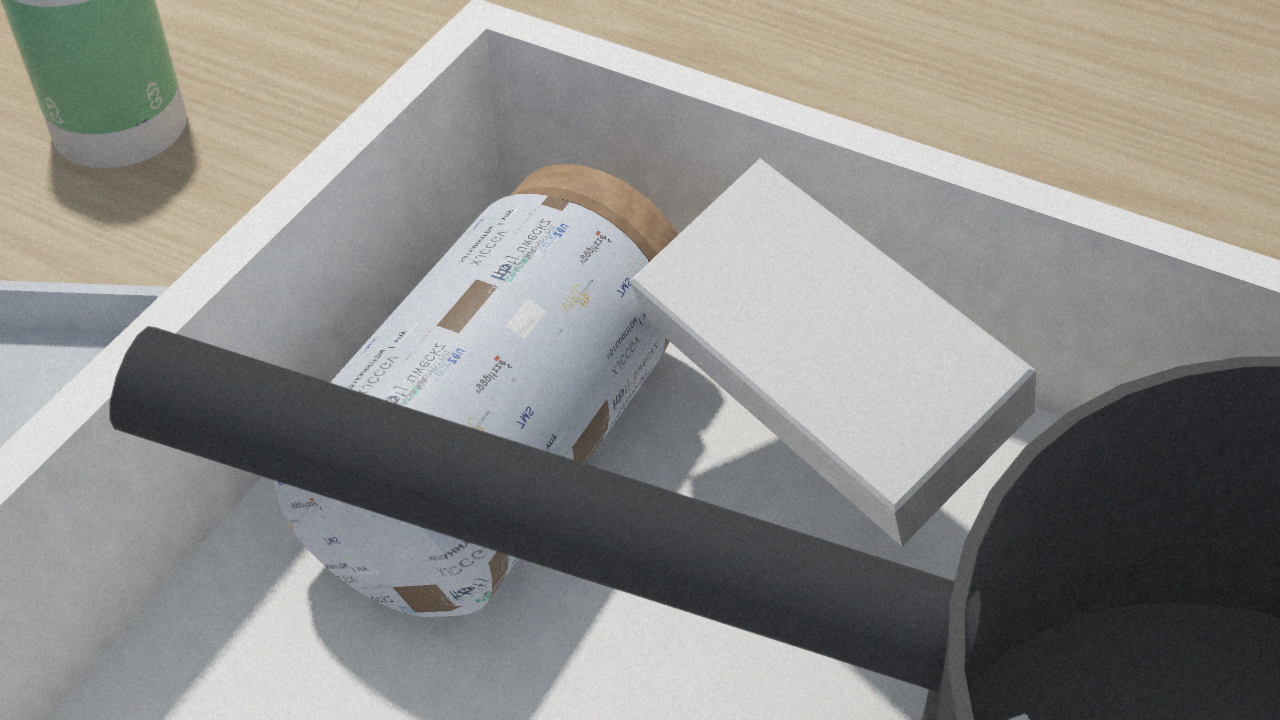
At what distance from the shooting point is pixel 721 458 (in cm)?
43.0

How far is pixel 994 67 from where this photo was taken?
560mm

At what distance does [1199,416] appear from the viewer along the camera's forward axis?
0.337 meters

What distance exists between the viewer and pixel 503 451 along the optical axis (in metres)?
0.289

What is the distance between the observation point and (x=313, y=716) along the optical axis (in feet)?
1.228

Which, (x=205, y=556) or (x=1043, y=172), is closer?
(x=205, y=556)

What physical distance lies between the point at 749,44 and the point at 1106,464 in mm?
279

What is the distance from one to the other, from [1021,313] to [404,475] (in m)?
0.208

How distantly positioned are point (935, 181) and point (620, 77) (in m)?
0.098

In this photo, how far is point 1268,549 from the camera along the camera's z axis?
374 millimetres

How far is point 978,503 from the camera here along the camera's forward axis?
42.0cm

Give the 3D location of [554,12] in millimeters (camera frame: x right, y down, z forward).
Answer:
(-33, -136, 582)

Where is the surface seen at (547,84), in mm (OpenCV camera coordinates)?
(-28, -84, 452)

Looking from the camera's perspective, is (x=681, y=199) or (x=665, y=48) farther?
(x=665, y=48)

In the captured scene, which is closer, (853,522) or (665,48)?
(853,522)

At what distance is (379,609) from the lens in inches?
15.56

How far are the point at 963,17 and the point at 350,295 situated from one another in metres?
0.282
